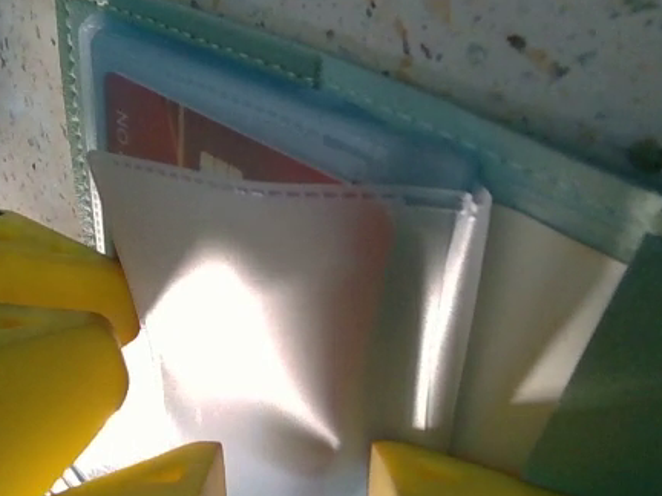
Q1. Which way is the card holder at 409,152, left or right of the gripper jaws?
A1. Right.

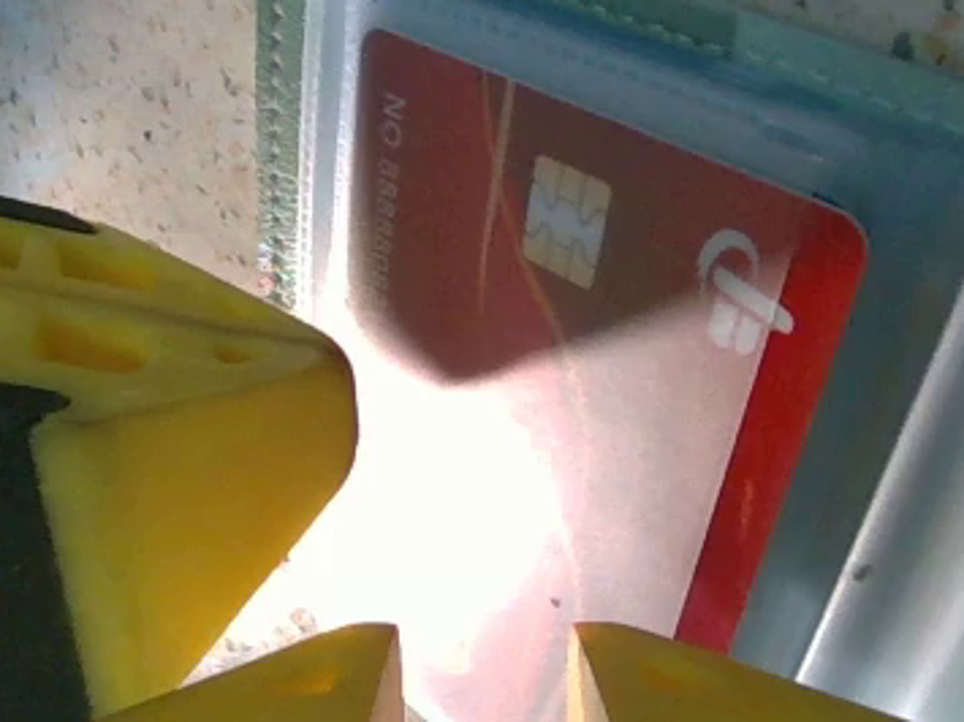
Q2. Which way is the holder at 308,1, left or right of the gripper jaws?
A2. Left.

